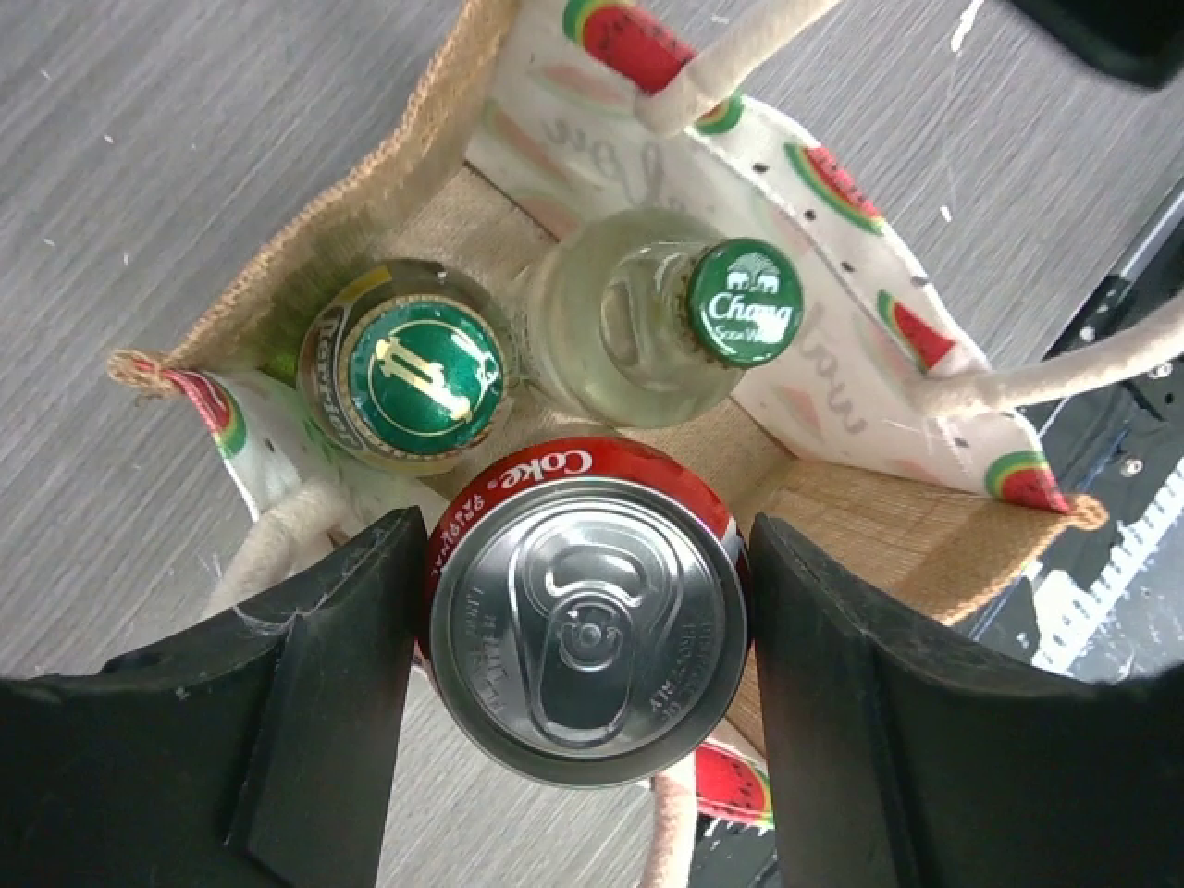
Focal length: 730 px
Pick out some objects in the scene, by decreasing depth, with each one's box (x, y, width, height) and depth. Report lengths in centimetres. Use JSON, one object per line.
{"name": "watermelon print tote bag", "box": [109, 0, 1075, 884], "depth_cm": 24.2}
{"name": "clear glass bottle", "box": [511, 209, 292, 218], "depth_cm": 16.9}

